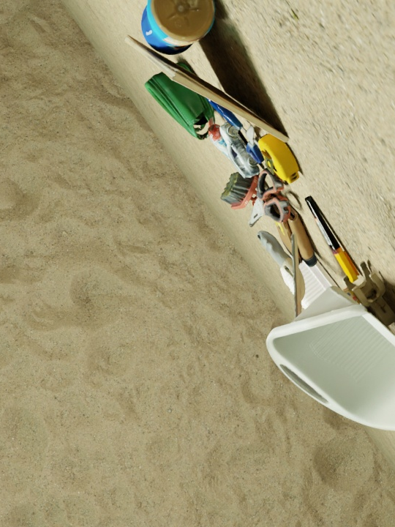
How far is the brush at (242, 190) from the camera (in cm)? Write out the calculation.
Edges: (221, 194), (256, 194)
True size across the line of sight ≈ 5.9 cm
Size in the image = 256 - 221 = 35 px
Focal length ≈ 670 px
Distance = focal length * true size / size in the image = 670 * 5.9 / 35 = 112.9 cm
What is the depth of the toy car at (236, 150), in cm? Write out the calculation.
Edges: (223, 123), (251, 176)
True size across the line of sight ≈ 8.9 cm
Size in the image = sqrt((251 - 223)^2 + (176 - 123)^2) = 60 px
Distance = focal length * true size / size in the image = 670 * 8.9 / 60 = 99.4 cm
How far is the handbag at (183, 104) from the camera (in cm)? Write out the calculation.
Edges: (151, 76), (204, 137)
True size across the line of sight ≈ 13.0 cm
Size in the image = sqrt((204 - 151)^2 + (137 - 76)^2) = 81 px
Distance = focal length * true size / size in the image = 670 * 13.0 / 81 = 107.5 cm
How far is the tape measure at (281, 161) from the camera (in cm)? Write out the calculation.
Edges: (265, 134), (294, 181)
True size across the line of sight ≈ 6.5 cm
Size in the image = sqrt((294 - 265)^2 + (181 - 134)^2) = 55 px
Distance = focal length * true size / size in the image = 670 * 6.5 / 55 = 79.2 cm
